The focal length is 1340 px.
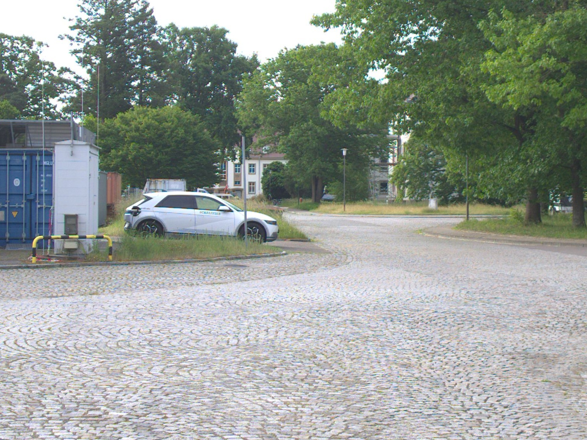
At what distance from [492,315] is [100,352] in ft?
22.9

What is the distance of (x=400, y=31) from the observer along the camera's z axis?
49878 mm

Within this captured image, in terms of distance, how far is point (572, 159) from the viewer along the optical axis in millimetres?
49014

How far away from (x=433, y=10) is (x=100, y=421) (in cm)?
4178

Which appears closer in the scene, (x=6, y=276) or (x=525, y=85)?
(x=6, y=276)

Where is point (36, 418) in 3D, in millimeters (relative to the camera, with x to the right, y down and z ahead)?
(-1778, 1365, 9276)

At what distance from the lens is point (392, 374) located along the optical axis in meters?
12.3

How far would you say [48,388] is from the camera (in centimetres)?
1081

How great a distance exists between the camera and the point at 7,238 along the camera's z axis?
114 feet

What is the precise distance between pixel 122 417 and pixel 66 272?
18862 mm

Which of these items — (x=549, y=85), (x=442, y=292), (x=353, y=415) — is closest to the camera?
(x=353, y=415)

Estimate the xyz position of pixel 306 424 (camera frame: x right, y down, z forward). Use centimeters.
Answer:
(9, 143, 951)

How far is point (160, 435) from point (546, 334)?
9.01 m

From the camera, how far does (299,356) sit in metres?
13.3

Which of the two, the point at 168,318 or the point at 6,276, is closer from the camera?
the point at 168,318

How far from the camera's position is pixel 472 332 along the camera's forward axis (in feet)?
54.7

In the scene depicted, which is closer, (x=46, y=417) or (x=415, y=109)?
(x=46, y=417)

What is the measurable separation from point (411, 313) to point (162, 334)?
4.67 m

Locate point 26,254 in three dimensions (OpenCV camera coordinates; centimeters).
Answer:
(-621, 80, 3115)

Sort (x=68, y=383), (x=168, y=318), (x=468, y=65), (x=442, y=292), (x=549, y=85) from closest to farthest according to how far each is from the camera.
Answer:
(x=68, y=383) < (x=168, y=318) < (x=442, y=292) < (x=549, y=85) < (x=468, y=65)

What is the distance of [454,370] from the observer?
502 inches

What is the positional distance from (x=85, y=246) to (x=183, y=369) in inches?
737

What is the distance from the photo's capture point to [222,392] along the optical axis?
10877mm
